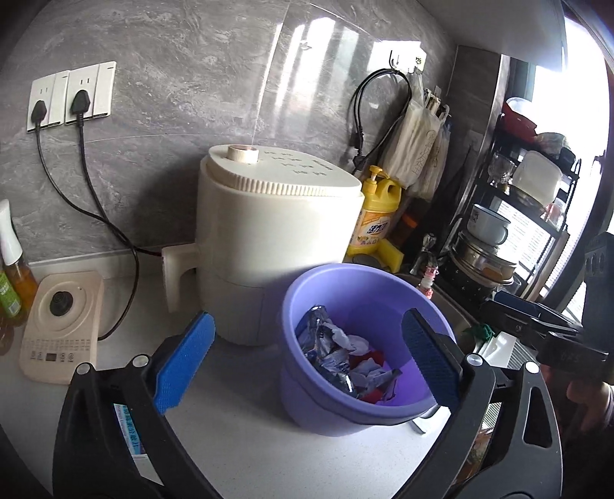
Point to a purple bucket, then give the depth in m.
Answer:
(307, 307), 0.278 m

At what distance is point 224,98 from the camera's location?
0.317 meters

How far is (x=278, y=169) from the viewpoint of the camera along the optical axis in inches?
10.05

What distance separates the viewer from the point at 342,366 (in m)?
0.243

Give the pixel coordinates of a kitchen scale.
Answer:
[58,326]

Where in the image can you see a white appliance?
(275, 237)

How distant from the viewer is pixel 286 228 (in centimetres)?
23.5

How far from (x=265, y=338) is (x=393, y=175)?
467mm

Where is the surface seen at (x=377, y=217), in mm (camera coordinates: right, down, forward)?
(181, -73, 577)

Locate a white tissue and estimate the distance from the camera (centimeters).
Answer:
[355,341], 28.8 centimeters

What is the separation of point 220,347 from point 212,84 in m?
0.414

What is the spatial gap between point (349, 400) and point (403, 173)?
53.9cm

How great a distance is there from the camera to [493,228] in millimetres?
516

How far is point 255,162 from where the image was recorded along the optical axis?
0.848 feet

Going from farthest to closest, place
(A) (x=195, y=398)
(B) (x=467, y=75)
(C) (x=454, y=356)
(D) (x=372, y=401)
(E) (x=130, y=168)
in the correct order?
(B) (x=467, y=75) → (E) (x=130, y=168) → (A) (x=195, y=398) → (D) (x=372, y=401) → (C) (x=454, y=356)

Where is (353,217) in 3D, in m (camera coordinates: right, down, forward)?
(0.058, -0.036, 0.289)

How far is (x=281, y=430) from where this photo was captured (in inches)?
9.16

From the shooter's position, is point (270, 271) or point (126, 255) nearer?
point (270, 271)

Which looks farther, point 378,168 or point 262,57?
point 378,168

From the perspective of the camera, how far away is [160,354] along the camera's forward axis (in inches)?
2.70

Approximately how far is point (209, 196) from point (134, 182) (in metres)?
0.206
